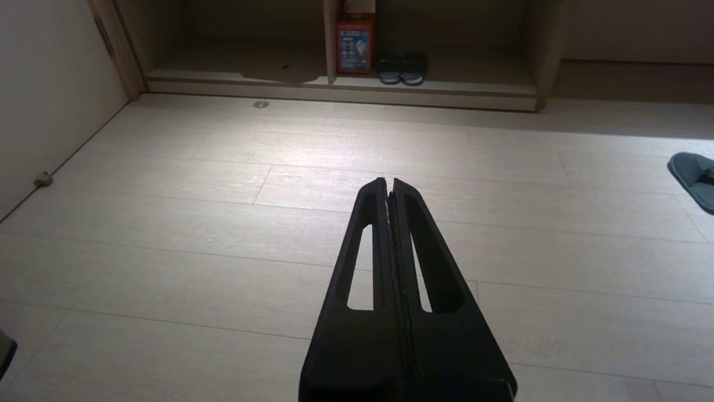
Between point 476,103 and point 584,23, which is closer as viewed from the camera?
point 476,103

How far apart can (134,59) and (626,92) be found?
6.579ft

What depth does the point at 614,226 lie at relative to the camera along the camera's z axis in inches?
41.78

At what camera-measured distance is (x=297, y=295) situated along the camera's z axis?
2.964 feet

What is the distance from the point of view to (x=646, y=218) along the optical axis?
1085 millimetres

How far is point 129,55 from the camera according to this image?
1562 mm

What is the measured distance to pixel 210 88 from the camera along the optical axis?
1.63 meters

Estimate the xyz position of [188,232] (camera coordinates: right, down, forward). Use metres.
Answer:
(-0.455, 0.086, 1.060)

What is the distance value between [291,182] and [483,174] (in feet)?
1.96

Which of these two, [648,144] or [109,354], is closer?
[109,354]

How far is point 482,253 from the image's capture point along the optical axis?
39.09 inches

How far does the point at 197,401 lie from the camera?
2.357 ft

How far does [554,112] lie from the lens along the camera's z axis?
151.2 centimetres

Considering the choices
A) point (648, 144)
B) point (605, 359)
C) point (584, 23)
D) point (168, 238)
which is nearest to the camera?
point (605, 359)

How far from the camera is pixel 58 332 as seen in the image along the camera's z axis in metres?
0.84

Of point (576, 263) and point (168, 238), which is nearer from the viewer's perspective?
point (576, 263)

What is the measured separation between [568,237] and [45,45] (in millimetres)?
1666

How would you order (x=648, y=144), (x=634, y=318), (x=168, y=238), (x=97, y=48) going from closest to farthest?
(x=634, y=318)
(x=168, y=238)
(x=648, y=144)
(x=97, y=48)

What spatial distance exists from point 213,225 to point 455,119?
940mm

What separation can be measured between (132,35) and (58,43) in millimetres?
318

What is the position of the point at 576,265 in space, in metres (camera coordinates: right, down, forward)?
(0.533, 0.158, 0.958)

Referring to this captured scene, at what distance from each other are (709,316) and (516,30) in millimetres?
1384

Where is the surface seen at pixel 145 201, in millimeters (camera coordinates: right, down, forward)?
(-626, 3, 1159)
